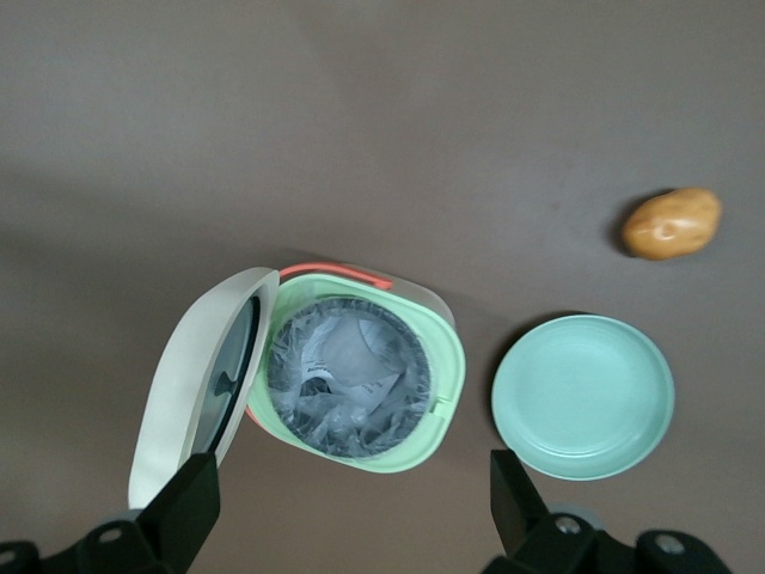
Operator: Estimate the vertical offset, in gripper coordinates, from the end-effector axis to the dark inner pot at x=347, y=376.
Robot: Down 1.9 in
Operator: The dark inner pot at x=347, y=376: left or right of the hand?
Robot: Left
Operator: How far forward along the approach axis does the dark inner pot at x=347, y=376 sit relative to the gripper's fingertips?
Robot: About 8.7 in
